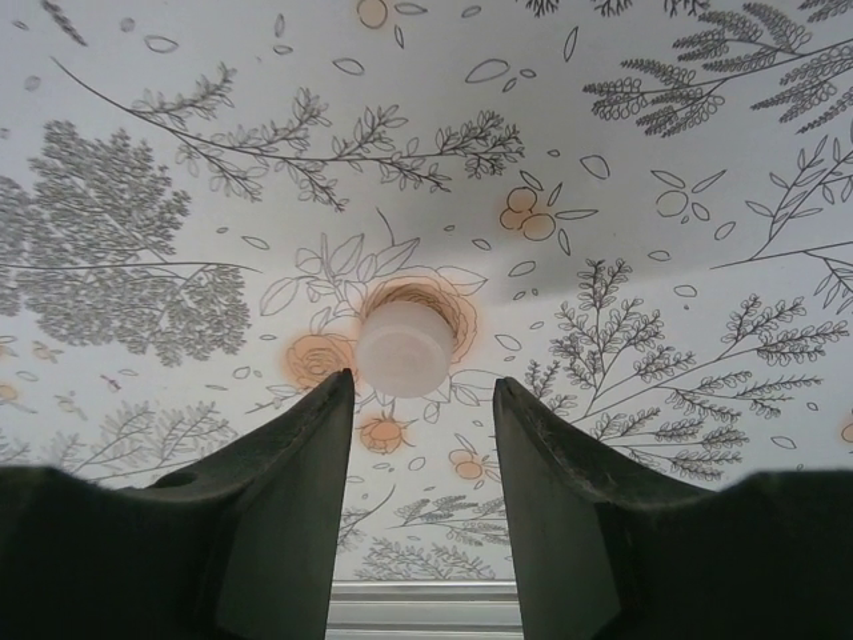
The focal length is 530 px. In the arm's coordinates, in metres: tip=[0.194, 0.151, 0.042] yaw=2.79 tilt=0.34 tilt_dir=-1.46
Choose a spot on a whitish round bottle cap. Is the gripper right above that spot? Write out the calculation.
Whitish round bottle cap: at (404, 350)
Spot straight below the gripper: (433, 346)
Gap right in the image ≈ -0.010 m
Gap up in the image ≈ -0.003 m
Image right, in the arm's axes = (cos(yaw), sin(yaw)) = (cos(2.79), sin(2.79)) = (-0.939, 0.344)
Image up, in the arm's axes = (-sin(yaw), cos(yaw)) = (-0.344, -0.939)
Move = gap right × image right + gap up × image up = -0.010 × (-0.939, 0.344) + (-0.003) × (-0.344, -0.939) = (0.010, -0.001) m
Target = tip + move = (0.194, 0.151) + (0.010, -0.001) = (0.204, 0.150) m
Length of the move = √(0.010² + (-0.001)²) = 0.010 m
Lined up (within 0.02 m)? 0.010 < 0.02, so yes
